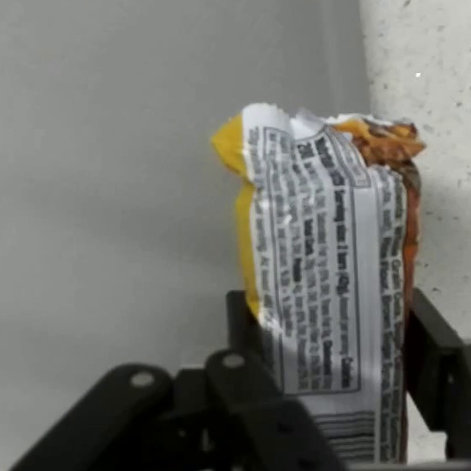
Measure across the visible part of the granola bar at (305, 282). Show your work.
Physical span: about 4.0 cm
Opposite edges: (243, 281), (413, 285)
Span in pixels = sqrt((413 - 243)^2 + (285 - 281)^2) = 170 px
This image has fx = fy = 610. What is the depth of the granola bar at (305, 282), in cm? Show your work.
Depth = focal length * physical span / span in pixels = 610 * 4.0 / 170 = 14.4 cm
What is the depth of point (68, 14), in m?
0.205
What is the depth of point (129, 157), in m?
0.228
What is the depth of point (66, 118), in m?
0.221
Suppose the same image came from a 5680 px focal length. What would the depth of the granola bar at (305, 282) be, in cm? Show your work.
Depth = focal length * physical span / span in pixels = 5680 * 4.0 / 170 = 133.6 cm
